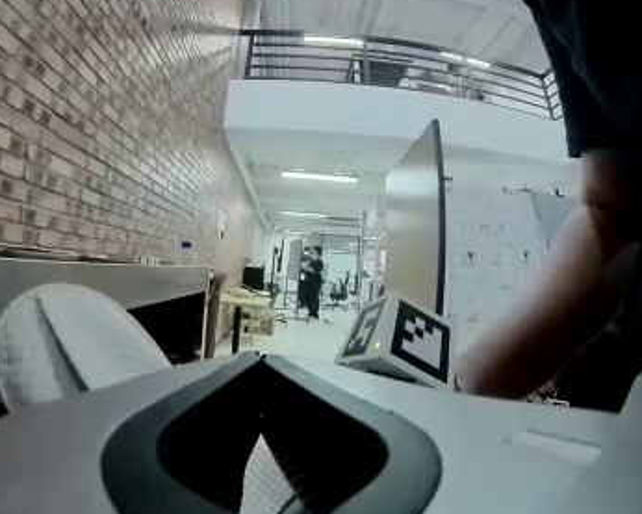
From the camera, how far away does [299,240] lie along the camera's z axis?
522.6 centimetres

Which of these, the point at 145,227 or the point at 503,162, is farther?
the point at 503,162

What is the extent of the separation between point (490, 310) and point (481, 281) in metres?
0.252

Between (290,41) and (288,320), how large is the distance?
443.4 centimetres

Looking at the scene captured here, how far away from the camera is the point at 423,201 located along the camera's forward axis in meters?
1.413

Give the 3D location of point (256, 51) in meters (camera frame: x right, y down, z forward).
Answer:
(-0.696, -2.541, 2.837)

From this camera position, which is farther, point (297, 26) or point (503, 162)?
point (297, 26)

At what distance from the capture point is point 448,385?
0.610 feet

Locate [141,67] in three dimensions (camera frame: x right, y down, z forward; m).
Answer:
(-0.825, -0.905, 0.970)

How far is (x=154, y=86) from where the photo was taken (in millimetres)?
1128

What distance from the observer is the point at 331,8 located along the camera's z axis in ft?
11.836

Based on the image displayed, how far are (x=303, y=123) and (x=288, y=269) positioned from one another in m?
3.050

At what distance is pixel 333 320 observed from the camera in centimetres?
510.6

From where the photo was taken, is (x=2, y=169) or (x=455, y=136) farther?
(x=455, y=136)

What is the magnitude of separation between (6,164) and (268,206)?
4803 mm

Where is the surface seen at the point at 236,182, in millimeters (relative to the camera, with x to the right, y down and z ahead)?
(-1134, -1012, 3591)

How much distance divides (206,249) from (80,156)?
6.164 ft

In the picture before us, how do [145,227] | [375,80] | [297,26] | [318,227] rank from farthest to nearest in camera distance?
[318,227], [297,26], [375,80], [145,227]

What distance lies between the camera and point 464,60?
10.250ft

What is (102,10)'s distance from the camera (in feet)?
1.967

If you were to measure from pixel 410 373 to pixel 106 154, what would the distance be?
123.5 cm

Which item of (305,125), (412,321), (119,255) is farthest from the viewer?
(305,125)

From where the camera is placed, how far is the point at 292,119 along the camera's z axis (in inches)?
105.58
